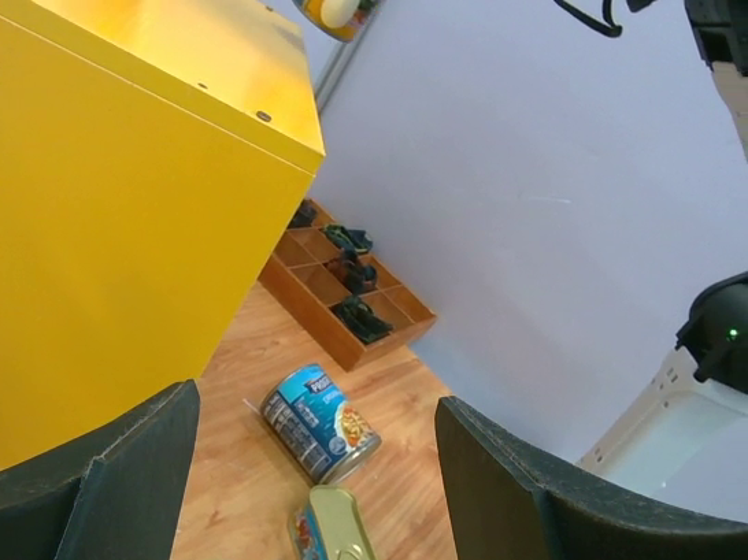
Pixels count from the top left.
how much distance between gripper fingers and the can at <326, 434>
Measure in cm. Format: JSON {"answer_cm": 40.8}
